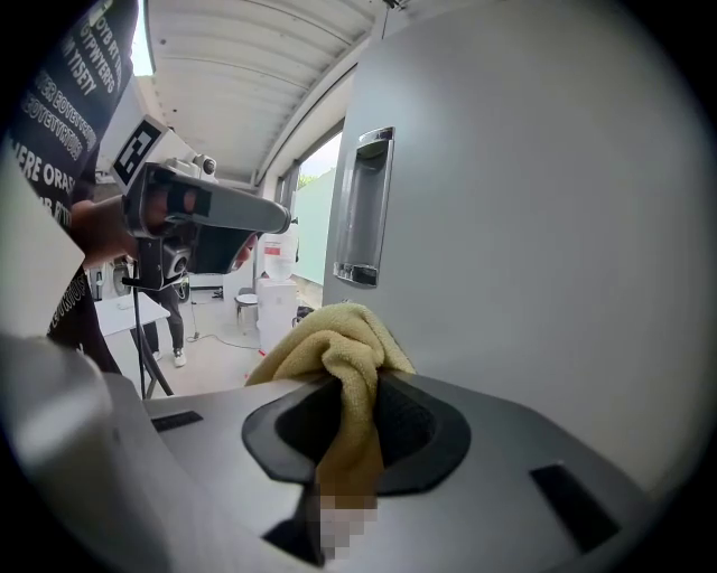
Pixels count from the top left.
[request] How far away from the viewer does the yellow cloth sit, in centimetres? Not visible? Then just say "skip".
[reply] 8.7
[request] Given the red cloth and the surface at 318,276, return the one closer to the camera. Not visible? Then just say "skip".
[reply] skip
[request] Tell me the distance from the viewpoint to the recessed shiny handle. [centimetres]
Not visible? Then just say "skip".
[reply] 11.4
